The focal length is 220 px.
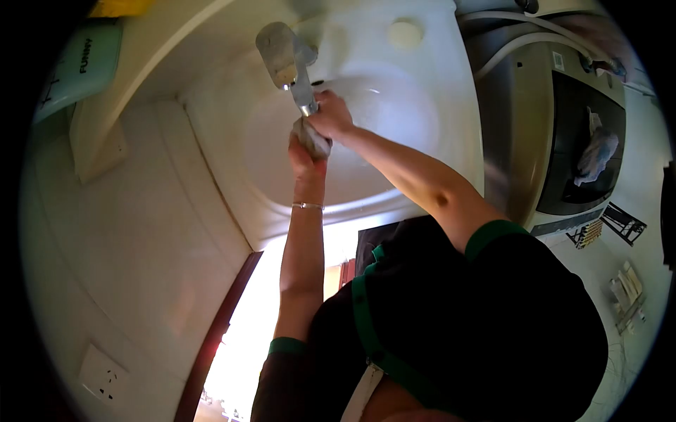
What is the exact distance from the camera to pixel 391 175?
0.339 metres

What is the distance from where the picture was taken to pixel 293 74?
185 mm

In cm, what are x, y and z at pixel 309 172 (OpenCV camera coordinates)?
(-7.2, -8.1, 39.2)

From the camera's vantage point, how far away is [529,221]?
0.375 metres

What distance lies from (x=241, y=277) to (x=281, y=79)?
45.6cm

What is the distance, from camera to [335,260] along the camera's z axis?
1693 mm

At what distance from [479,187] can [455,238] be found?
24.4cm

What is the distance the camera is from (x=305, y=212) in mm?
388

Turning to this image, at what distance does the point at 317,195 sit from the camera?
40.0cm

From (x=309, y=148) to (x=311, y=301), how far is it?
0.917 ft

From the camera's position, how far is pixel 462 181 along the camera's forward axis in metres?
0.260

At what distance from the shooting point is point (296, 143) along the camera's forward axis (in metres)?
0.390

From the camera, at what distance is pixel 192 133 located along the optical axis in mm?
372

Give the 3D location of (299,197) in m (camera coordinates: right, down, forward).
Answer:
(-0.089, -0.036, 0.393)

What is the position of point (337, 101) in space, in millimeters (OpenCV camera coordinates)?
(-20, -226, 385)

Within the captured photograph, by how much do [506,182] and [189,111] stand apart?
0.773 m
